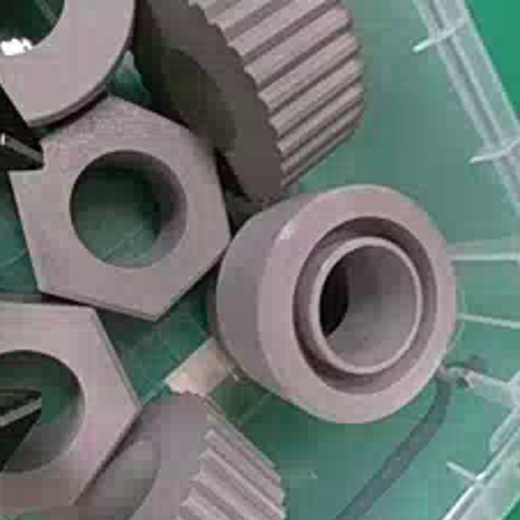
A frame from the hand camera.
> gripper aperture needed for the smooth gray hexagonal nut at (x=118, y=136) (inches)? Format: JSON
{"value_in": 3.3}
